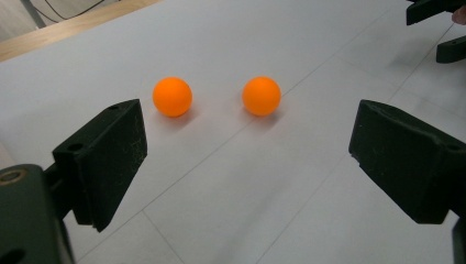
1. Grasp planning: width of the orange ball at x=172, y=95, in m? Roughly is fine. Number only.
0.04
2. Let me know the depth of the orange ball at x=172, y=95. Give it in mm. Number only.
231
